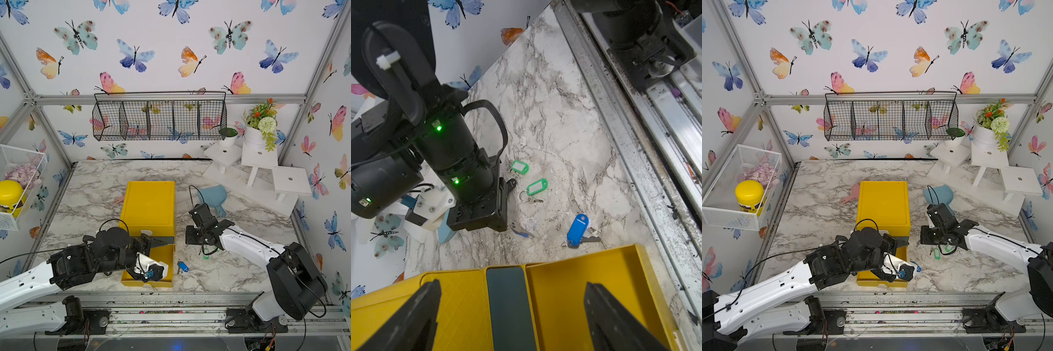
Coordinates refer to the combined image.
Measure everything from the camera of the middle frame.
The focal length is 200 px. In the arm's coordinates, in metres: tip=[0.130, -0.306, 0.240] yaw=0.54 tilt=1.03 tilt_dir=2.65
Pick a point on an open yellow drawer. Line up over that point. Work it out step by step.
Open yellow drawer: pixel (591, 273)
Where the gripper would land: (626, 268)
Offset right in the image: about -0.045 m
Offset up in the image: about -0.008 m
Image right, in the arm's axes = (cos(yaw), sin(yaw)) = (cos(0.54), sin(0.54)) = (0.858, 0.514)
Image up, in the arm's axes = (-sin(yaw), cos(yaw)) = (-0.514, 0.858)
Move = offset right * image right + offset up * image up = -0.045 * (0.858, 0.514) + (-0.008) * (-0.514, 0.858) = (-0.034, -0.030) m
Goal = tip + move = (0.130, -0.306) + (-0.034, -0.030) = (0.096, -0.336) m
Length of the move = sqrt((-0.034)^2 + (-0.030)^2) = 0.045 m
Lined up before the move (within 0.02 m)? 0.045 >= 0.02, so no
